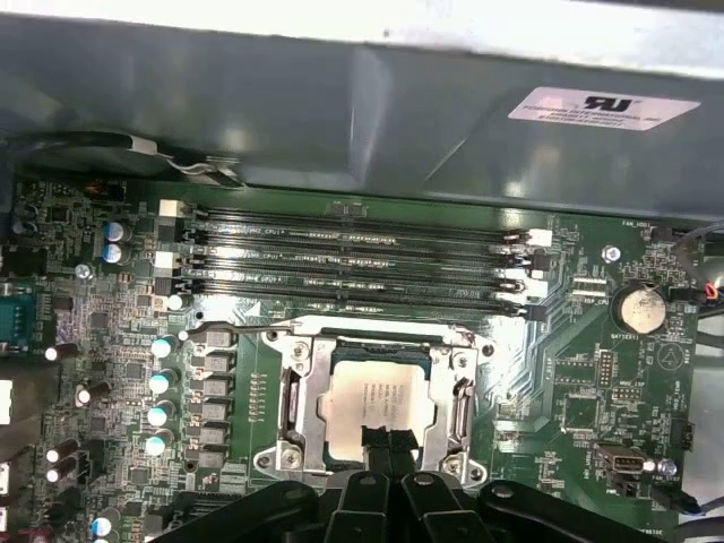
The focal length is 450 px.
In terms of distance to the camera, between the dark metal-framed socket near [295, 395] and the spot at [516, 151] the larger belongs to the dark metal-framed socket near [295, 395].
As far as I can tell, the cpu near [379, 395] is 191 mm from the camera.
Of the two, the spot at [627, 162] and the spot at [455, 216], the farther is the spot at [455, 216].
The distance from the camera to the spot at [118, 417] is 196 mm.
The cpu near [379, 395] and the spot at [143, 179] are 138 mm apart.
The dark metal-framed socket near [295, 395] and the spot at [242, 178] sit about 96 mm from each other.
